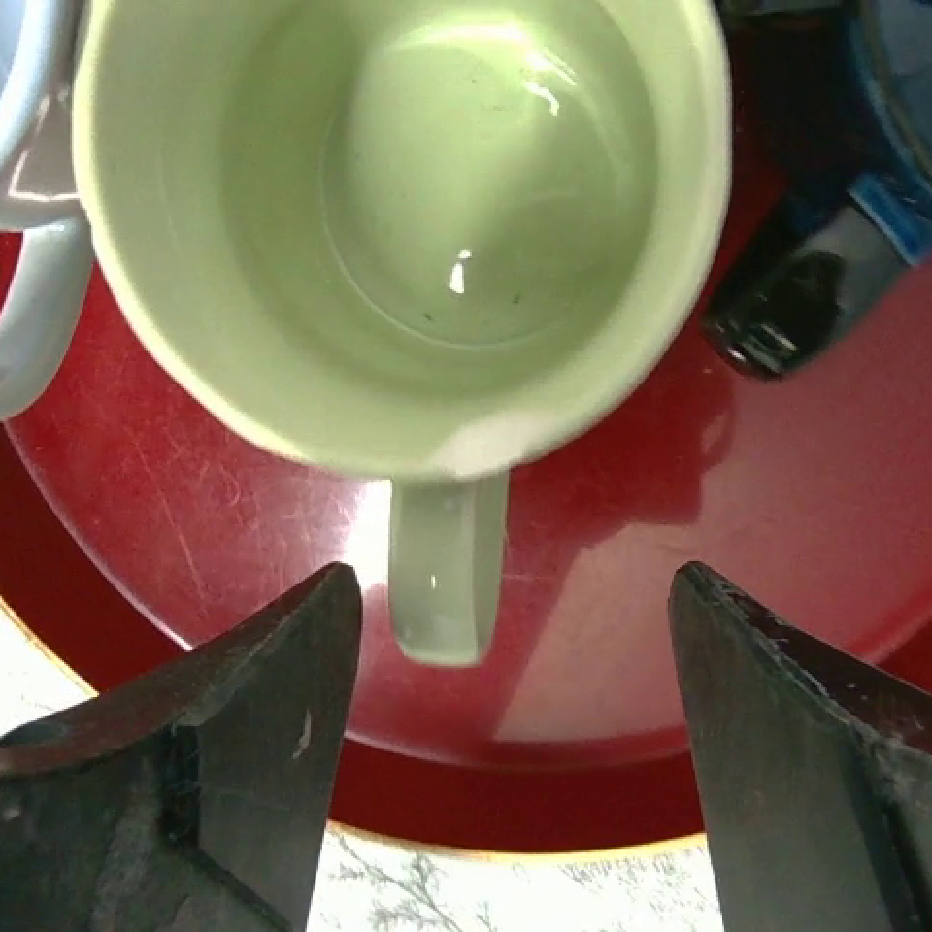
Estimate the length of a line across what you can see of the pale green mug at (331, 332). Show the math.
Real size ≈ 7.3 cm
Edge pixels: (136, 332), (676, 332)
Apparent size = 676 − 136 = 540 px
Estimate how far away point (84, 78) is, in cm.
10.7
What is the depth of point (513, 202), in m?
0.184
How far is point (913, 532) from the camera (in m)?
0.209
